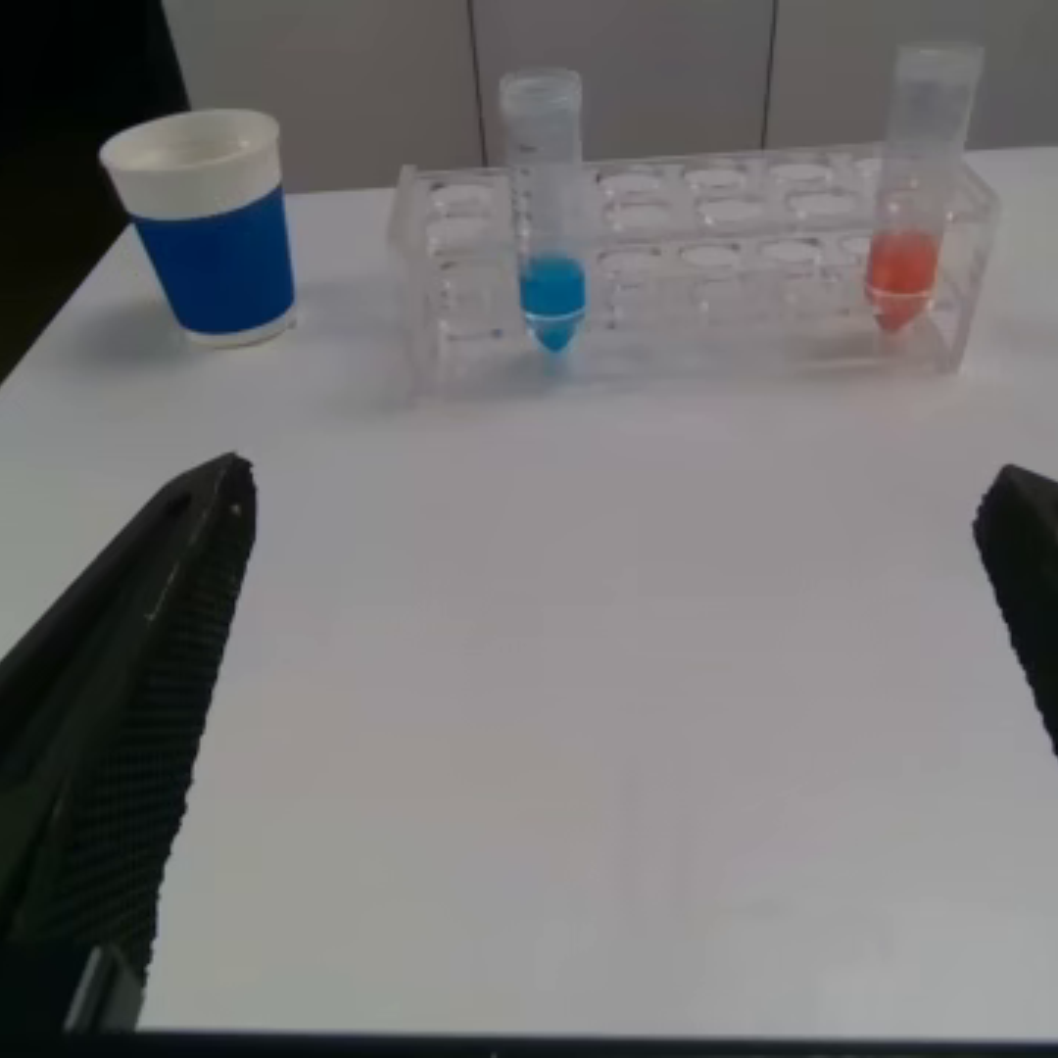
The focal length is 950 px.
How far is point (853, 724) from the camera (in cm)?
27.5
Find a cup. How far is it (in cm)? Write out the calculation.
Pixel: (180, 210)
Edge pixels: (186, 112), (209, 346)
Apparent size = sqrt((209 - 186)**2 + (346 - 112)**2) = 235 px
Physical size ~ 10.9 cm
Depth = focal length * physical size / apparent size = 950 * 10.9 / 235 = 44.1 cm
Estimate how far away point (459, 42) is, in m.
1.271
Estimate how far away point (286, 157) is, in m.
1.202
